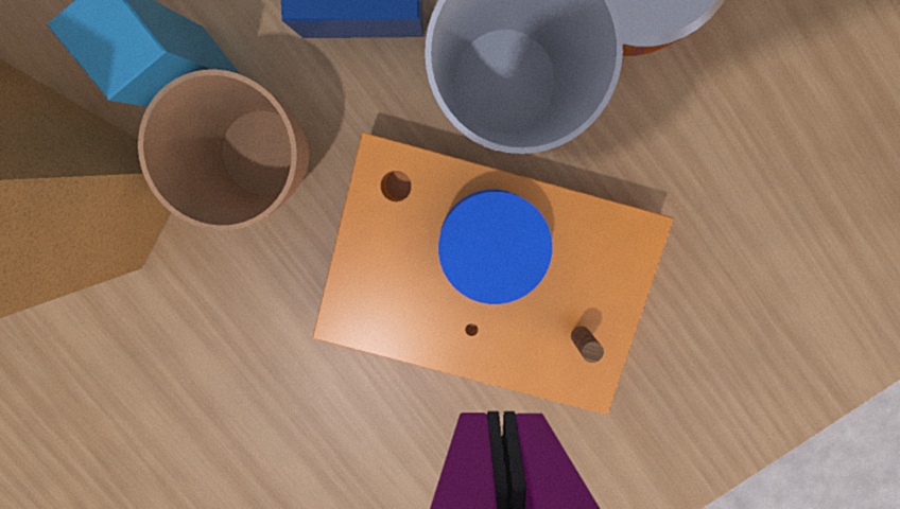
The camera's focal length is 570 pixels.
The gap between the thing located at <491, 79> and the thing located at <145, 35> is 9.9 cm.
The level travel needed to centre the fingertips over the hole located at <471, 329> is 3.1 cm.
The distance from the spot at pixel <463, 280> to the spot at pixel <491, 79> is 10.7 cm.
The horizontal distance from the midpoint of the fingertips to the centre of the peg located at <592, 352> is 6.6 cm.
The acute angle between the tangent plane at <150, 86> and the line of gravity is 0 deg.
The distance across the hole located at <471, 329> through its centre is 0.7 cm.
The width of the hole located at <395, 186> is 1.6 cm.
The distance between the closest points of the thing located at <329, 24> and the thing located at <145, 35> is 3.8 cm.
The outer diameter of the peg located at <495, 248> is 5.3 cm.
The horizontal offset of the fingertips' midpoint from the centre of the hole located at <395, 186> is 5.8 cm.
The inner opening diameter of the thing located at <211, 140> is 6.4 cm.
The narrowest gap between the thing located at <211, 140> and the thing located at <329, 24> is 3.2 cm.
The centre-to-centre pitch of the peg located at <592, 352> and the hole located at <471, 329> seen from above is 5.7 cm.
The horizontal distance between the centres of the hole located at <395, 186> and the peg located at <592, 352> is 12.2 cm.
